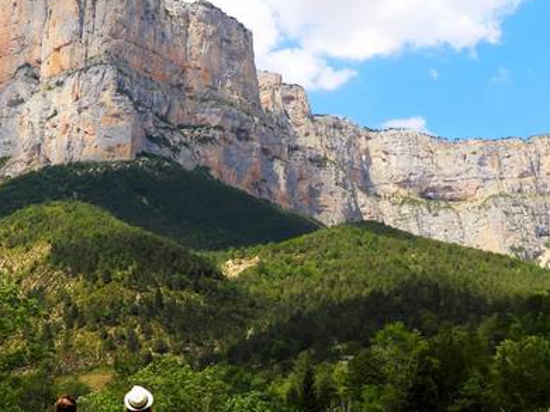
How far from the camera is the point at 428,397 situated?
1221 inches

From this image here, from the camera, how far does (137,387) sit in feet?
28.5

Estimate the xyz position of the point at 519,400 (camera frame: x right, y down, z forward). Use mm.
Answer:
(10704, 8503, 29124)

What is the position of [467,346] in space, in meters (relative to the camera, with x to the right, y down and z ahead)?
(9.27, 6.79, 32.19)

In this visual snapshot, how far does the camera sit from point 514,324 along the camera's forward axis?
7536 cm

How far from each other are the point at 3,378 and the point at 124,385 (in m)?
19.7

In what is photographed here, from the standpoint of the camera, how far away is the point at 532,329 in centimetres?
6882

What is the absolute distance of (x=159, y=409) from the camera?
144 feet

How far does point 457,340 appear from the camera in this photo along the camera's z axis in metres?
33.0

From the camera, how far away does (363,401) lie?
47847mm

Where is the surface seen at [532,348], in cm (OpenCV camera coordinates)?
(1409, 780, 3658)

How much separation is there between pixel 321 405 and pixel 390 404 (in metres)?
39.9

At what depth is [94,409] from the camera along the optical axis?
4245 cm

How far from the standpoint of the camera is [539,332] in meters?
65.0
